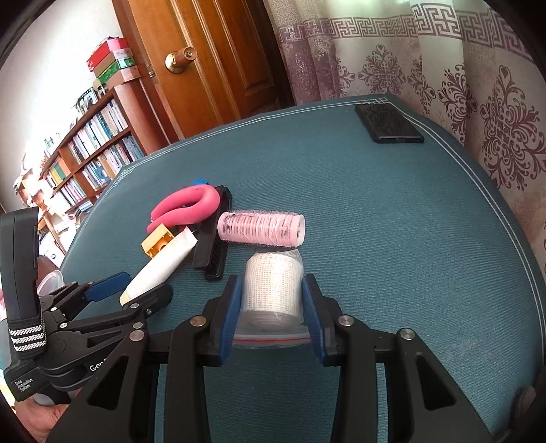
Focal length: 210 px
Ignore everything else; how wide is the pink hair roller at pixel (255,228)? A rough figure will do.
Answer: roughly 25 mm
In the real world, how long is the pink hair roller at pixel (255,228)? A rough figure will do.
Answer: It's 72 mm long.
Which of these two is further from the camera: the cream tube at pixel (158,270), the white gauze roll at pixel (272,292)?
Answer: The cream tube is further away.
